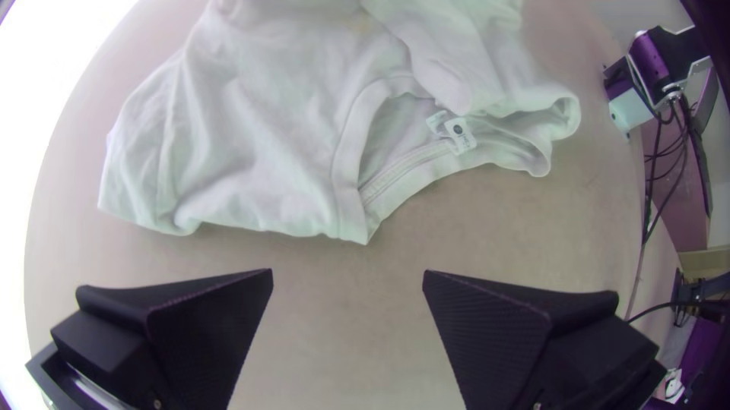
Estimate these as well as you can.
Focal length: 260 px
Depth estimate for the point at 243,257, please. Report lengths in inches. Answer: roughly 6.0 in
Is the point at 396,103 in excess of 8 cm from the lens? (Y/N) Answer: Y
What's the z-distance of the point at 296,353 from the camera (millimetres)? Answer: roughly 146 mm
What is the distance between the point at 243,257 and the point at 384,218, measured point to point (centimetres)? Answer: roughly 9.0 cm
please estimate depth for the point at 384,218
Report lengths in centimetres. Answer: roughly 15.6 cm
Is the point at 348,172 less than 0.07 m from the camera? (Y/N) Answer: N
